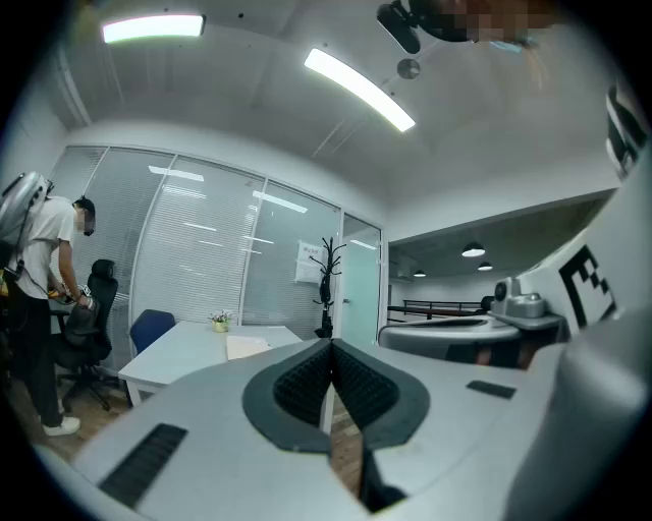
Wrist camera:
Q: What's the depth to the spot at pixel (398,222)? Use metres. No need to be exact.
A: 2.5 m
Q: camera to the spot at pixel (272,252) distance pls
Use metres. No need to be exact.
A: 1.6 m
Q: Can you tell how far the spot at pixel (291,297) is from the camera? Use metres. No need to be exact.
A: 1.6 m
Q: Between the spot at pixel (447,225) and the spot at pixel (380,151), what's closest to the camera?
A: the spot at pixel (447,225)
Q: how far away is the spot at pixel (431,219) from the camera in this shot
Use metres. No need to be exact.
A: 2.0 m
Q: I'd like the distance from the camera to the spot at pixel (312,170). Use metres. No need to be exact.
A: 2.0 m
